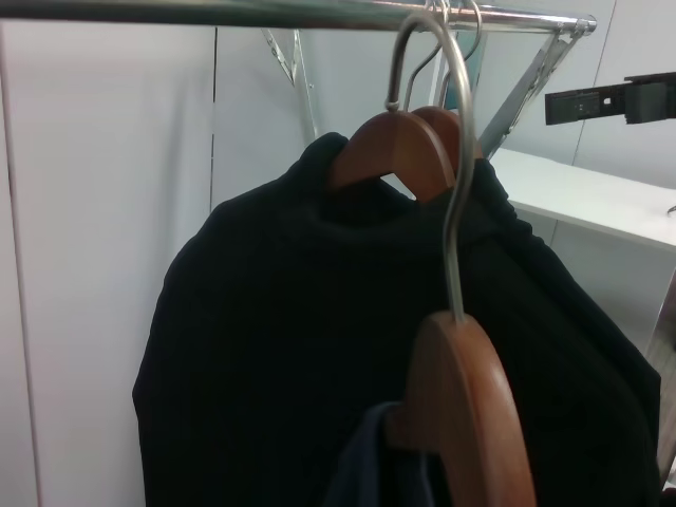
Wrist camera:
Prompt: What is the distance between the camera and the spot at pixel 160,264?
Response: 117.8 cm

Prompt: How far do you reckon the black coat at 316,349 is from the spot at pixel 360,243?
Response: 10.6 cm

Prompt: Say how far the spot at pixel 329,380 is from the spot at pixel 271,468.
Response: 11.0 cm

